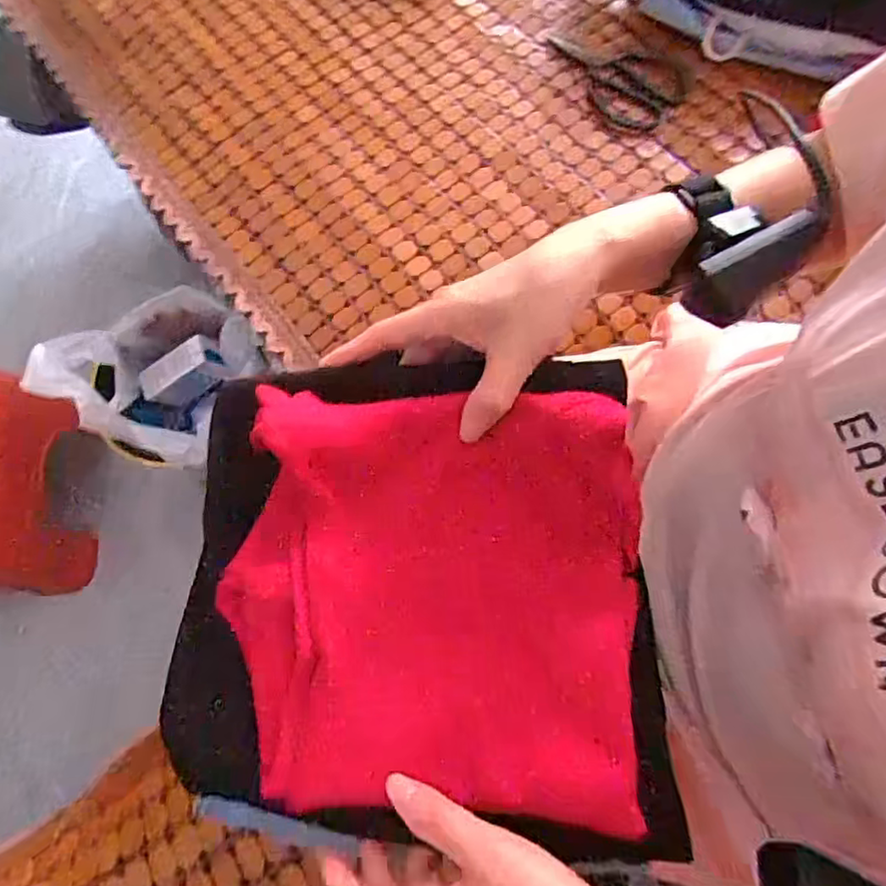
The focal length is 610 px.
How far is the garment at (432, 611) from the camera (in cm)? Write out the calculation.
Endpoints: (457, 395), (460, 804)
Physical size ≈ 20.9 cm
Apparent size = √((460 − 457)² + (804 − 395)²) = 409 px
Distance from the camera = focal length × physical size / apparent size = 610 × 20.9 / 409 = 31.2 cm
